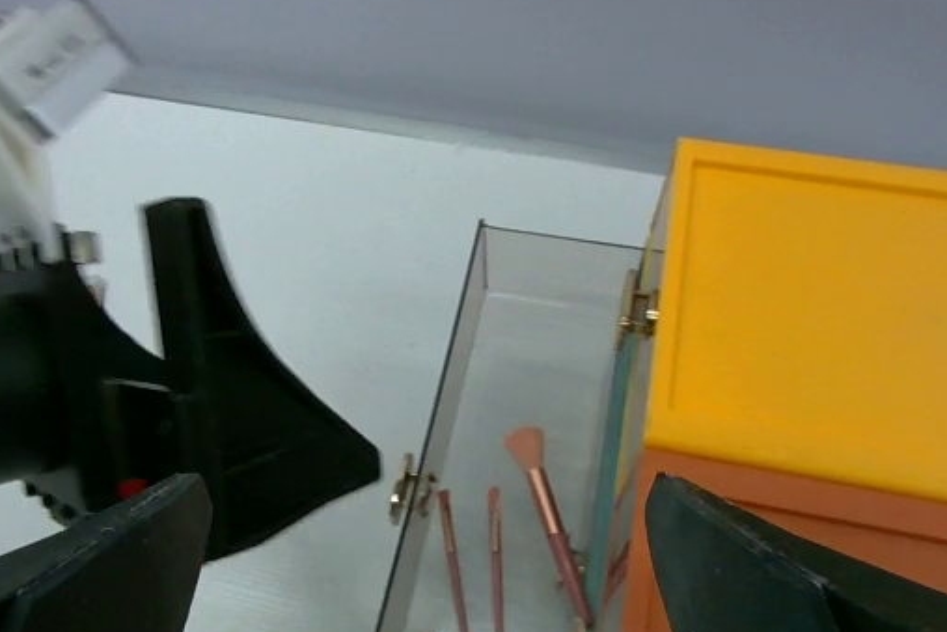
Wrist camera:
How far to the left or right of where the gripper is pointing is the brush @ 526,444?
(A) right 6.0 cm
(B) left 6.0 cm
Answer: A
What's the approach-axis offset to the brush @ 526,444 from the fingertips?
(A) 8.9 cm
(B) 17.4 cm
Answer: B
